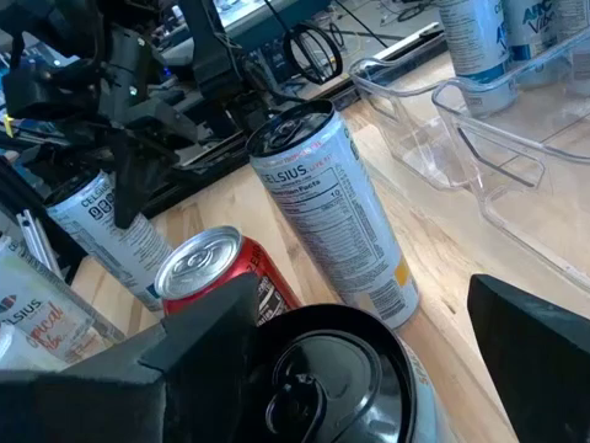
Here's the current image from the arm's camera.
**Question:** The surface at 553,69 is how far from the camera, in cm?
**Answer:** 36.6

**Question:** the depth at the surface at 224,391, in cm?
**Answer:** 8.6

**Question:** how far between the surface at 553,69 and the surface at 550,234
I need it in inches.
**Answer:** 7.6

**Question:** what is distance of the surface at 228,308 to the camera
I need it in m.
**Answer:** 0.085

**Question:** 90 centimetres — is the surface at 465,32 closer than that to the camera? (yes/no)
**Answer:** Yes.

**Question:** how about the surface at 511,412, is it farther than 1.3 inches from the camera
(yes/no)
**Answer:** Yes.

